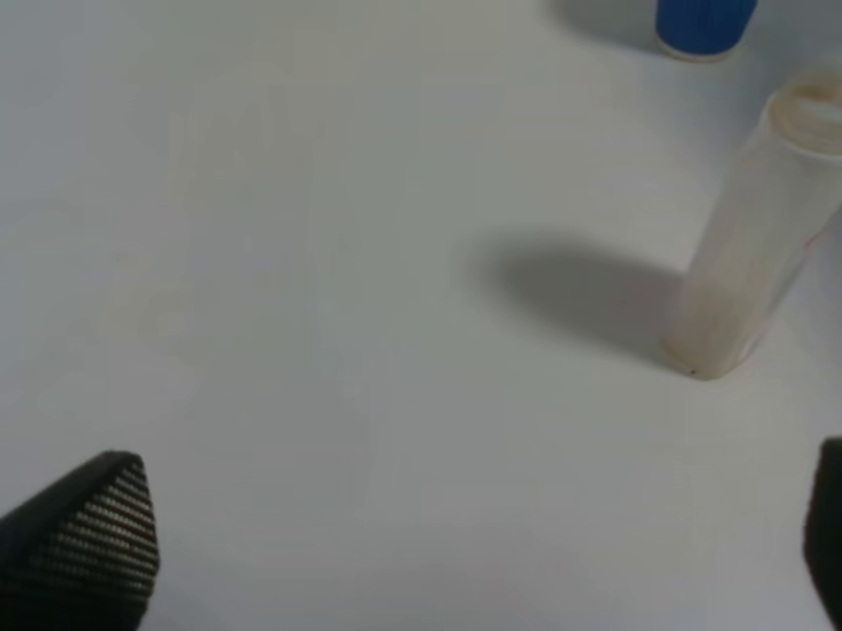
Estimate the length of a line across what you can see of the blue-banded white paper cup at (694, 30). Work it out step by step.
True span ≈ 5.3 cm
Endpoints: (657, 30), (743, 30)
Span in the image = 743 - 657 = 86 px
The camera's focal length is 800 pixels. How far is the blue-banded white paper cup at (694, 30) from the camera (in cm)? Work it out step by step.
Distance from the camera = focal length * true span / span in the image = 800 * 5.3 / 86 = 49.3 cm
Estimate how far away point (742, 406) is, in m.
0.37
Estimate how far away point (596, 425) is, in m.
0.36
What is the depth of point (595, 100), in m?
0.52
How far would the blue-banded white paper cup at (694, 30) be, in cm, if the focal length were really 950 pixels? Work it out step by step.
Distance from the camera = focal length * true span / span in the image = 950 * 5.3 / 86 = 58.5 cm
